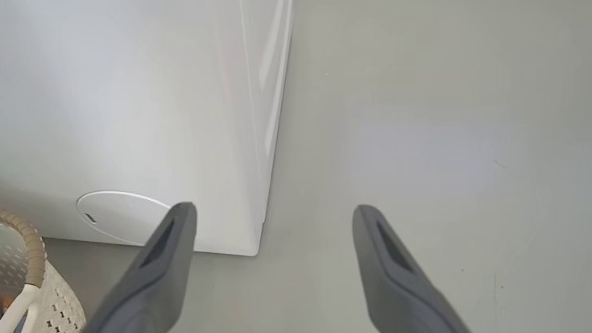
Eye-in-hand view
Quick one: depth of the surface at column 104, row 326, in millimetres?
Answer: 63 millimetres.
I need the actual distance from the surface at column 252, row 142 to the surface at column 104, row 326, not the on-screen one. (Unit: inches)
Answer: 8.5 inches.
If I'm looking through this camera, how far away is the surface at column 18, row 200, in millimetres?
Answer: 329 millimetres.
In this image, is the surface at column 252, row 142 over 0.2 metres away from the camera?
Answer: Yep.
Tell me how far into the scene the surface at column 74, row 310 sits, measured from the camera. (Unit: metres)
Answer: 0.318 metres.
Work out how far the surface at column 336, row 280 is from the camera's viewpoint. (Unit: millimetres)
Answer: 393 millimetres.
